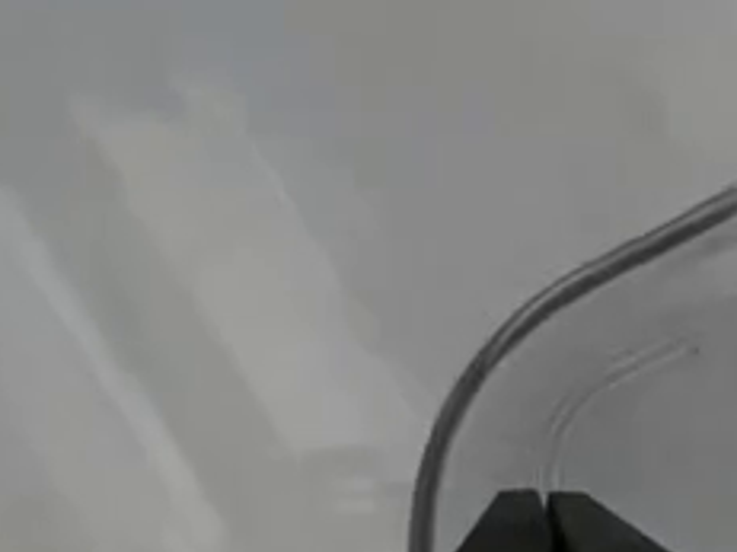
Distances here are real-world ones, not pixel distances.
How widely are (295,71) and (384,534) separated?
0.10m

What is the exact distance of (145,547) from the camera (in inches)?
8.34

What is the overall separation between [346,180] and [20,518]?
9.6 centimetres

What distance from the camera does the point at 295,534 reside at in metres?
0.21

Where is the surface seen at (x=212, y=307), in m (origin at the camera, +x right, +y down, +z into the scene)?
(-0.031, 0.007, 0.216)

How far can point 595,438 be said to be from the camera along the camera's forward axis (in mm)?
201

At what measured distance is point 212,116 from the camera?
22.2cm

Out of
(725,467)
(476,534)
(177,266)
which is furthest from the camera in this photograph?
(177,266)

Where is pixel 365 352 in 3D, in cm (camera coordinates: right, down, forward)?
(0.0, 1.6, 21.0)

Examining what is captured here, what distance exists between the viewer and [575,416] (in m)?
0.20

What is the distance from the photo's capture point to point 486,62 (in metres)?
0.21

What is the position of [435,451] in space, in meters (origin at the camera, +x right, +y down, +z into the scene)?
(0.014, 0.035, 0.205)

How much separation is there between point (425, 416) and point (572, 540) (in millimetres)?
119

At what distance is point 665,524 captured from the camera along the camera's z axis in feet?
0.64

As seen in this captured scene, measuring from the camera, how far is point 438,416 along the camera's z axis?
20.6cm

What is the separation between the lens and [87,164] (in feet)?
0.74

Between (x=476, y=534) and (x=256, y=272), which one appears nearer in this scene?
(x=476, y=534)

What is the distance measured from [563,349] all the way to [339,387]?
45 millimetres

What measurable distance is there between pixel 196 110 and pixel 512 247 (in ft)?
0.23

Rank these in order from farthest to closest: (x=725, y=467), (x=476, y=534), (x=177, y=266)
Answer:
1. (x=177, y=266)
2. (x=725, y=467)
3. (x=476, y=534)

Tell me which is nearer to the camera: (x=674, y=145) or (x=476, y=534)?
(x=476, y=534)

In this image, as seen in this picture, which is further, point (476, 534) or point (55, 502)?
point (55, 502)

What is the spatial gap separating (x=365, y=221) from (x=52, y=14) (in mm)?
81
